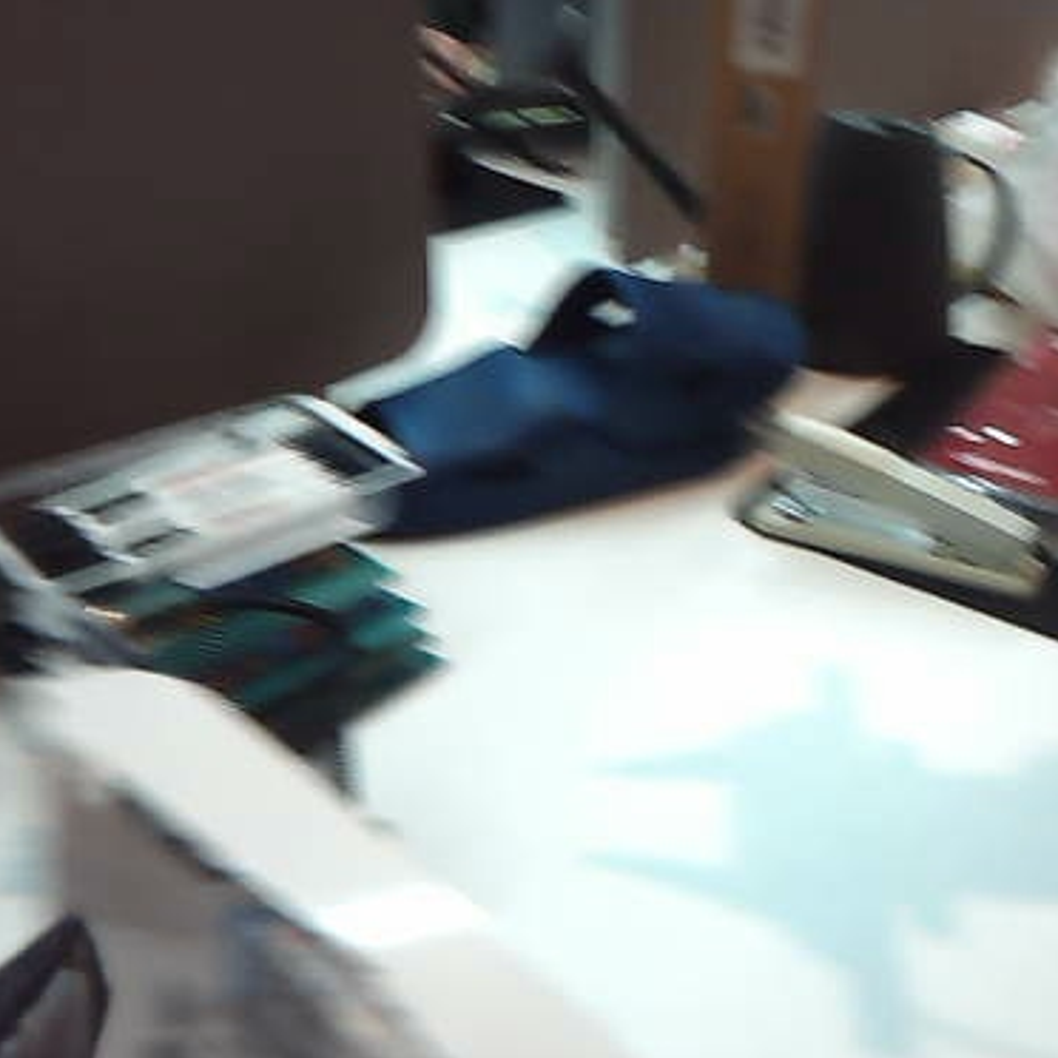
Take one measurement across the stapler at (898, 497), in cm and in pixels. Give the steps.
Physical span ~ 5.8 cm
Edge pixels: (879, 561), (910, 460)
Span in the image = sqrt((910 - 879)**2 + (561 - 460)**2) = 106 px
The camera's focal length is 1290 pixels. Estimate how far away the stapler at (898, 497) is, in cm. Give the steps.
Depth = focal length * physical span / span in the image = 1290 * 5.8 / 106 = 70.6 cm
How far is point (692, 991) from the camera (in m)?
0.455
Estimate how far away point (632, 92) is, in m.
0.959
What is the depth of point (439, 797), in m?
0.532
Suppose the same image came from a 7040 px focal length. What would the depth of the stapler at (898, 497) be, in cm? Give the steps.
Depth = focal length * physical span / span in the image = 7040 * 5.8 / 106 = 385.2 cm
